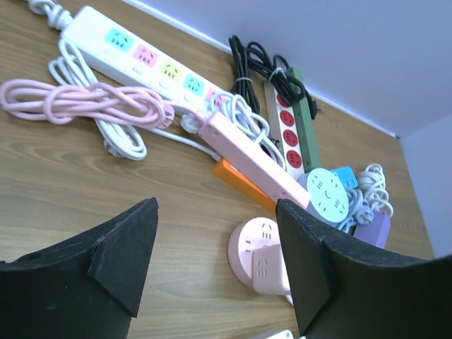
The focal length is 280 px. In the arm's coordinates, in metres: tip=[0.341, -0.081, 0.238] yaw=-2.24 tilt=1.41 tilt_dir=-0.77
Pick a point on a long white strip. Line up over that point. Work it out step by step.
Long white strip: at (142, 57)
Where the gripper would land: (123, 266)
Gap right in the image ≈ -0.031 m, ignoring height (the point only appears right of the landing spot because of the viewpoint)
Gap up in the image ≈ 0.289 m
Image right, in the arm's axes = (cos(yaw), sin(yaw)) = (cos(-2.24), sin(-2.24)) = (-0.620, -0.784)
Image up, in the arm's axes = (-sin(yaw), cos(yaw)) = (0.784, -0.620)
Move = gap right × image right + gap up × image up = -0.031 × (-0.620, -0.784) + 0.289 × (0.784, -0.620) = (0.246, -0.155) m
New position = tip + move = (0.341, -0.081) + (0.246, -0.155) = (0.587, -0.236) m
Length of the move = √(0.246² + (-0.155)²) = 0.291 m
Already lined up (within 0.02 m)? 0.291 ≥ 0.02, so no
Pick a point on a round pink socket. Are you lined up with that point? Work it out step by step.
Round pink socket: at (258, 244)
Where the gripper would land: (123, 266)
Gap right in the image ≈ 0.176 m
Gap up in the image ≈ 0.042 m
Image right, in the arm's axes = (cos(yaw), sin(yaw)) = (cos(-2.24), sin(-2.24)) = (-0.620, -0.784)
Image up, in the arm's axes = (-sin(yaw), cos(yaw)) = (0.784, -0.620)
Move = gap right × image right + gap up × image up = 0.176 × (-0.620, -0.784) + 0.042 × (0.784, -0.620) = (-0.076, -0.164) m
New position = tip + move = (0.341, -0.081) + (-0.076, -0.164) = (0.265, -0.245) m
Length of the move = √((-0.076)² + (-0.164)²) = 0.181 m
Lined up (within 0.02 m)? 0.181 ≥ 0.02, so no
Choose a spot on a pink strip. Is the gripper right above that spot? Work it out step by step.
Pink strip: at (251, 159)
Where the gripper would land: (123, 266)
Gap right in the image ≈ 0.136 m
Gap up in the image ≈ 0.147 m
Image right, in the arm's axes = (cos(yaw), sin(yaw)) = (cos(-2.24), sin(-2.24)) = (-0.620, -0.784)
Image up, in the arm's axes = (-sin(yaw), cos(yaw)) = (0.784, -0.620)
Move = gap right × image right + gap up × image up = 0.136 × (-0.620, -0.784) + 0.147 × (0.784, -0.620) = (0.031, -0.198) m
New position = tip + move = (0.341, -0.081) + (0.031, -0.198) = (0.372, -0.279) m
Length of the move = √(0.031² + (-0.198)²) = 0.200 m
Lined up (within 0.02 m)? 0.200 ≥ 0.02, so no
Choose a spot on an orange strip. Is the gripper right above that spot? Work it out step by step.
Orange strip: at (244, 185)
Where the gripper would land: (123, 266)
Gap right in the image ≈ 0.158 m
Gap up in the image ≈ 0.133 m
Image right, in the arm's axes = (cos(yaw), sin(yaw)) = (cos(-2.24), sin(-2.24)) = (-0.620, -0.784)
Image up, in the arm's axes = (-sin(yaw), cos(yaw)) = (0.784, -0.620)
Move = gap right × image right + gap up × image up = 0.158 × (-0.620, -0.784) + 0.133 × (0.784, -0.620) = (0.006, -0.206) m
New position = tip + move = (0.341, -0.081) + (0.006, -0.206) = (0.347, -0.287) m
Length of the move = √(0.006² + (-0.206)²) = 0.206 m
Lined up (within 0.02 m)? 0.206 ≥ 0.02, so no
